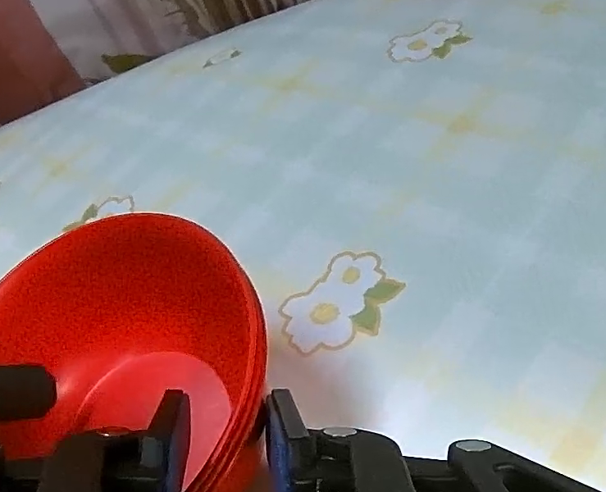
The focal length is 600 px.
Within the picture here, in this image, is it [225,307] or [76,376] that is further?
[76,376]

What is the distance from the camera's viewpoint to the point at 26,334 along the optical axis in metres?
0.195

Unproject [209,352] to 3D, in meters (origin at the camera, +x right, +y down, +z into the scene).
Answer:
(-0.029, 0.033, 0.191)

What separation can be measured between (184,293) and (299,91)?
0.180 metres

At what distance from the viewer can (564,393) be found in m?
0.175

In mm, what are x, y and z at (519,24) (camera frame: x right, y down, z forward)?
(122, -121, 311)

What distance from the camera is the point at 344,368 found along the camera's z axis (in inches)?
8.18

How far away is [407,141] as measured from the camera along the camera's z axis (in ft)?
0.902

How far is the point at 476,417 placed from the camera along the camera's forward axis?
18.0cm

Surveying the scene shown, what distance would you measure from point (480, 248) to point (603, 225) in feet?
0.158

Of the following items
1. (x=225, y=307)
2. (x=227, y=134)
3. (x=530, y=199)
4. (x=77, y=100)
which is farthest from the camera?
(x=77, y=100)

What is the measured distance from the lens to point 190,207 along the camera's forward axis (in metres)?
0.295

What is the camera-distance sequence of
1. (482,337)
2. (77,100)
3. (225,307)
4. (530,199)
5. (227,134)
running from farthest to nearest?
(77,100) > (227,134) > (530,199) > (482,337) > (225,307)

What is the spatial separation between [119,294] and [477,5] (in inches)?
10.68

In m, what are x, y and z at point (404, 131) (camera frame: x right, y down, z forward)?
(0.048, -0.053, 0.280)

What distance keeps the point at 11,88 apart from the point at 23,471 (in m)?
0.548

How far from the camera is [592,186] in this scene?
222 mm

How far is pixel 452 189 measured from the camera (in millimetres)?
246

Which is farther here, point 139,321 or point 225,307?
point 139,321

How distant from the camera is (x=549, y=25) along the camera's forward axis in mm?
302

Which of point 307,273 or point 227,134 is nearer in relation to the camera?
point 307,273

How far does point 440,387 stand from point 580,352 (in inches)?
1.86
